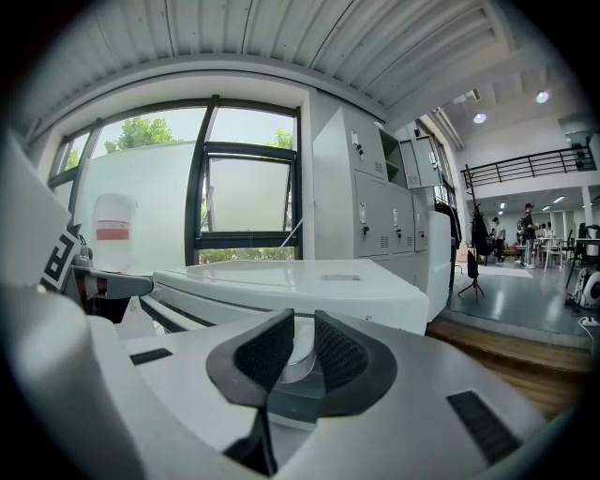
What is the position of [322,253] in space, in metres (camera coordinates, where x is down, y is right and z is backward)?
(0.081, 0.124, -0.909)

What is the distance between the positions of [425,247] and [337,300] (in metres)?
1.211

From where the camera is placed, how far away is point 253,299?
0.445ft

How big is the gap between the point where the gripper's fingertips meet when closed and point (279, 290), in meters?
0.033

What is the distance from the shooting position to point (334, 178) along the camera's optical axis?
2.538 ft

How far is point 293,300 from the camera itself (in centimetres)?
12.3

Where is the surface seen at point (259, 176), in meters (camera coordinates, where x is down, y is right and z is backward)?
(-0.610, -0.422, -1.238)

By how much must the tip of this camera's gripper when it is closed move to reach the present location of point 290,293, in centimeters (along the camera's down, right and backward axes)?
(-0.4, -0.6, -1.9)

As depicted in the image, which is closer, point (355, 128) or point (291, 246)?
point (355, 128)

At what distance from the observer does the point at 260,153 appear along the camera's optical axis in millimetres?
1156

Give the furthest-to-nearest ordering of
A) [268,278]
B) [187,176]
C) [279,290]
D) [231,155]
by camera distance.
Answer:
[231,155], [187,176], [268,278], [279,290]

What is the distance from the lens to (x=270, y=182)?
4.230 feet

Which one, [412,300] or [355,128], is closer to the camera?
[412,300]

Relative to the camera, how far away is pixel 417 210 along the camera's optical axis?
0.876 metres

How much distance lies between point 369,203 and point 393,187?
27.7 cm

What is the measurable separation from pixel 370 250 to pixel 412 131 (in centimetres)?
298.4

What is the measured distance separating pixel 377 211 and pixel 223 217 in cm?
119.0

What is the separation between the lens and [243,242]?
109.3cm

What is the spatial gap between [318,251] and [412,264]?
673 millimetres

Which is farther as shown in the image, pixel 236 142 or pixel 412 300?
pixel 236 142

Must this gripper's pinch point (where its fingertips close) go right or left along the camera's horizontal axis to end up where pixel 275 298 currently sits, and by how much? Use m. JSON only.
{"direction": "left", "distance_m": 0.020}

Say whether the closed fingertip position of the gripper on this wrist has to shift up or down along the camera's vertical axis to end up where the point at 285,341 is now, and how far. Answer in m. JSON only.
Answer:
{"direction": "down", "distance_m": 0.023}

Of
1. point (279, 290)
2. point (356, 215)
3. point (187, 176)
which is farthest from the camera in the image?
point (187, 176)

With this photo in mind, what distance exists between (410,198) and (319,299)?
3.648 feet

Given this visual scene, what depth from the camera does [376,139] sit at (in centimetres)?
74.5

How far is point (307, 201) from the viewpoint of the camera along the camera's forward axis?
1.146 m

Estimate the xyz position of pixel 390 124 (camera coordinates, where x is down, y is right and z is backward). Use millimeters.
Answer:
(-1671, 1236, -1484)
